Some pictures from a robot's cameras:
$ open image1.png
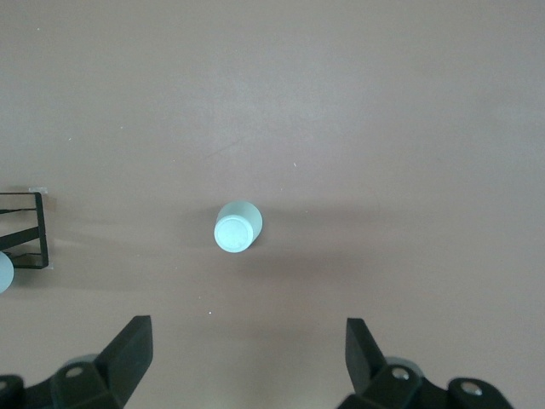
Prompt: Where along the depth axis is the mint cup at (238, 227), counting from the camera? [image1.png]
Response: 46.7 centimetres

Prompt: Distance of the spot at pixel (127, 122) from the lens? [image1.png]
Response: 53.1 centimetres

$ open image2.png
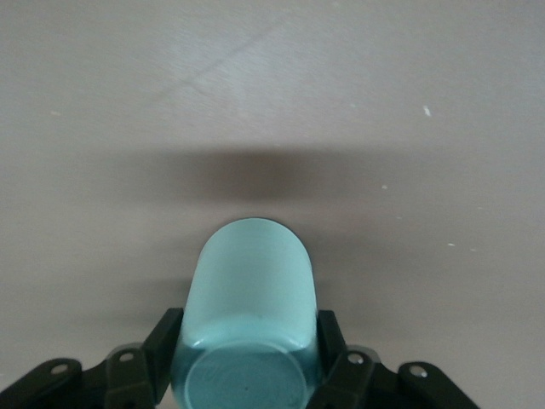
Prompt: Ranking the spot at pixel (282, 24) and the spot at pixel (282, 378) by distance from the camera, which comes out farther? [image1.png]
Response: the spot at pixel (282, 378)

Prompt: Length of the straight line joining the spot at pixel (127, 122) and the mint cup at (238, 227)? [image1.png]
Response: 25.7 centimetres

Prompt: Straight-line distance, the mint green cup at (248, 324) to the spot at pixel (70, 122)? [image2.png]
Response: 14.3 centimetres

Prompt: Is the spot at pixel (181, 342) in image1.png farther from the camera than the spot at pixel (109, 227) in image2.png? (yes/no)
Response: yes

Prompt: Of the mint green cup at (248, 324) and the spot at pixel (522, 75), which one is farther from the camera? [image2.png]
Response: the spot at pixel (522, 75)

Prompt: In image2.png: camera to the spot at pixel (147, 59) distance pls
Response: 16.7 centimetres

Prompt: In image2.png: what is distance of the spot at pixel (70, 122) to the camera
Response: 17.4 centimetres

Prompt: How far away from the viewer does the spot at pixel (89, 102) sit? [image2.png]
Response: 17.1 centimetres

